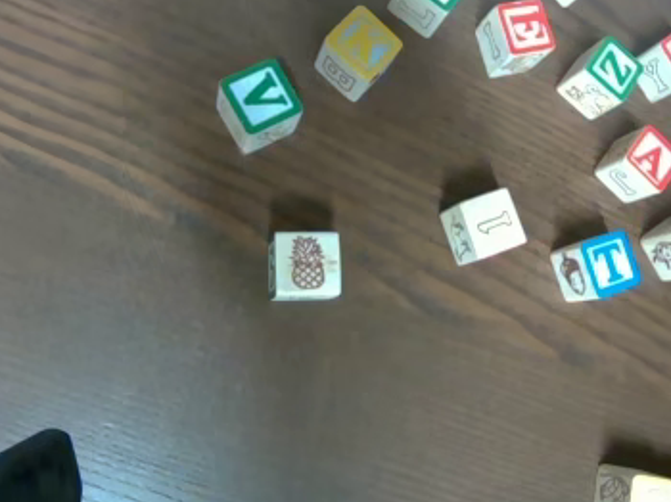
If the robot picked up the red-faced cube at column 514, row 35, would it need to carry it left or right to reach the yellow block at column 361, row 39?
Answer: Left.
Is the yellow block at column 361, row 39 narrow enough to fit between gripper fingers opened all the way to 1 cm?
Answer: No.
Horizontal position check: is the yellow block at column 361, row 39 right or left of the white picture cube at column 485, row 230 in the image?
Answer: Left.
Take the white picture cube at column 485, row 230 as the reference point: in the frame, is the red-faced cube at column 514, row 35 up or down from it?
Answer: Up.
